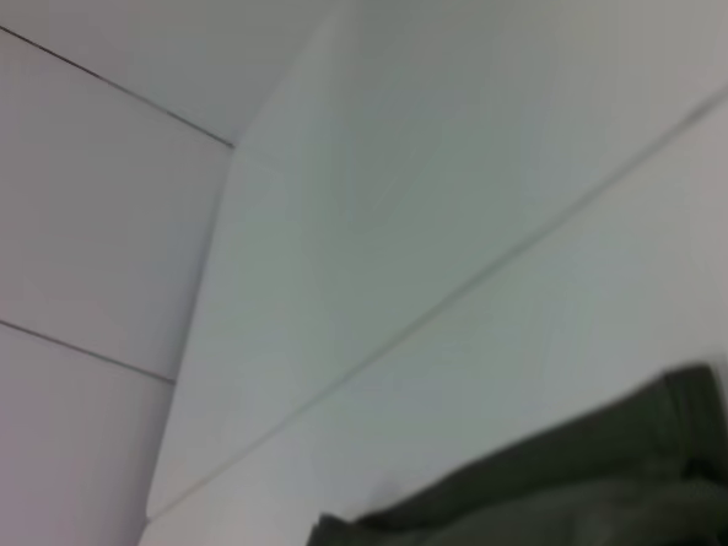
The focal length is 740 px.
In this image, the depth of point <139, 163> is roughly 109.2 centimeters.
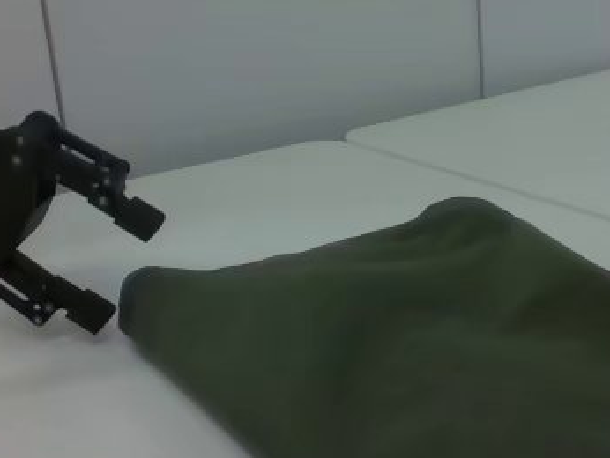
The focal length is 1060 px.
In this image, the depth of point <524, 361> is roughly 45.8 centimeters.
